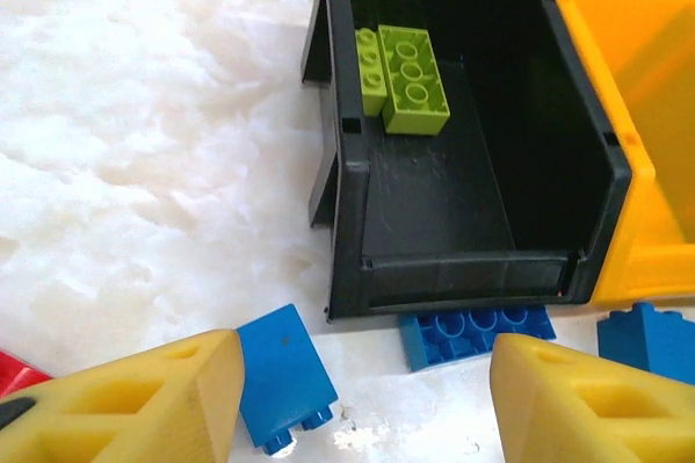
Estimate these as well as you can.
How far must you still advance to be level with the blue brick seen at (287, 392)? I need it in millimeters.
40 millimeters.
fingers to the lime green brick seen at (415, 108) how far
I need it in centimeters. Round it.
18 centimeters.
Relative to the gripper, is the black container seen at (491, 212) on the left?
No.
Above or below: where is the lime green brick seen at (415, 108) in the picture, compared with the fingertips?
Above.
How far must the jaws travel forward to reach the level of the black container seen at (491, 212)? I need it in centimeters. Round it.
15 centimeters.
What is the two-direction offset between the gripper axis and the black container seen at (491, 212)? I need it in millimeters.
Right: 68 millimeters, down: 51 millimeters.
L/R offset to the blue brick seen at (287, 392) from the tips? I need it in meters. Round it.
Left: 0.03 meters.
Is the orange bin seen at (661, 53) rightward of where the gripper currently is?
Yes.
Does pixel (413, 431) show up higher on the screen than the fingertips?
No.
